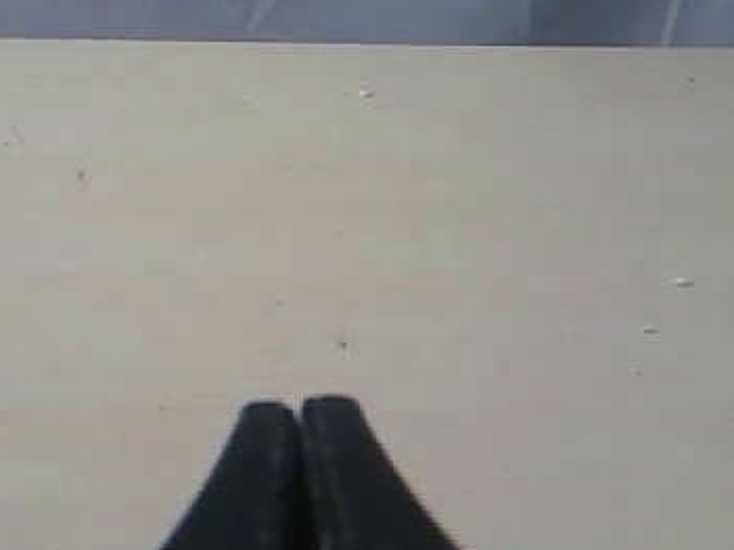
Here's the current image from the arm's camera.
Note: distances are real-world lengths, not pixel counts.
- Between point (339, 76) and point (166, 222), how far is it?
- 7.7 in
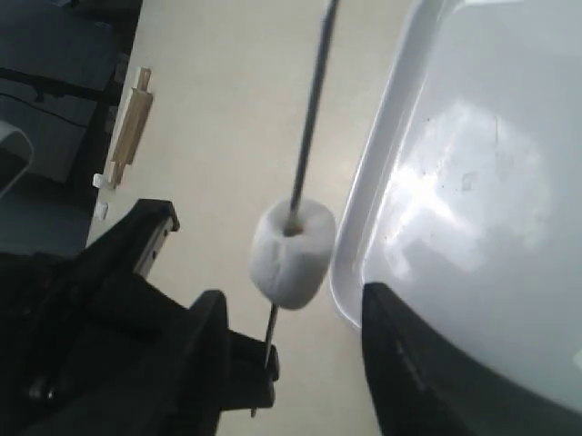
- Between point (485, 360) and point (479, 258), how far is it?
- 1.7 in
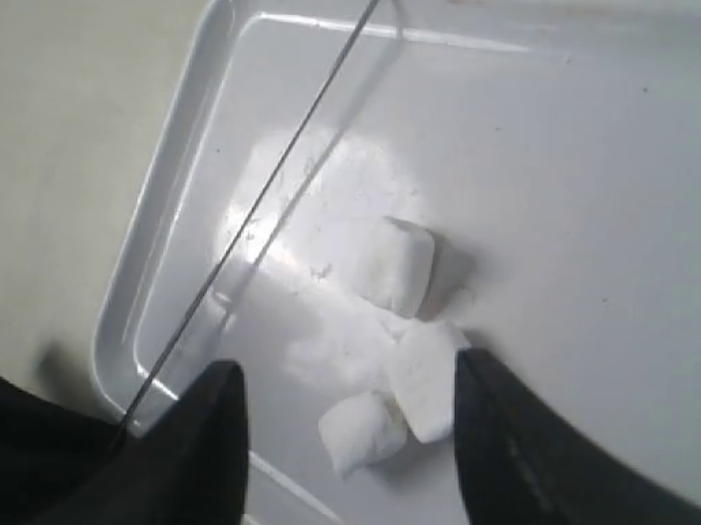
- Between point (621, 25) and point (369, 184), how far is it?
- 3.6 in
